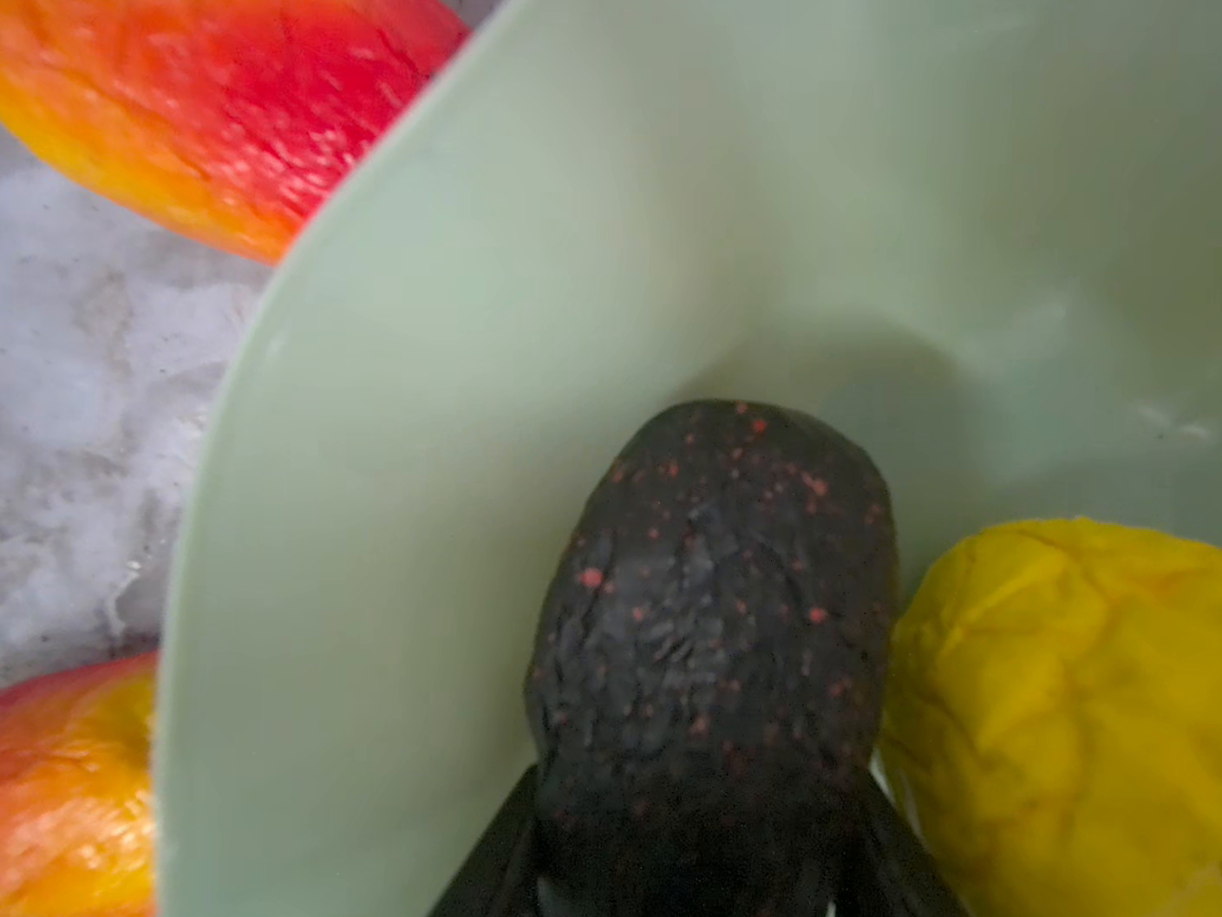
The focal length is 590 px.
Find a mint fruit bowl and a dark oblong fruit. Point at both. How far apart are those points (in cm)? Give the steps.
Mint fruit bowl: pixel (596, 213), depth ≈ 6.2 cm
Dark oblong fruit: pixel (712, 626), depth ≈ 6.7 cm
Offset across the image ≈ 4.4 cm
Depth offset = 6.7 − 6.2 = 0.5 cm
Straight-line distance = √(offset across the image² + depth offset²) = √(4.4² + 0.5²) = 4.4 cm
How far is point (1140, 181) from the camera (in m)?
0.077
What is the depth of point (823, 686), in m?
0.068
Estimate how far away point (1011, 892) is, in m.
0.069
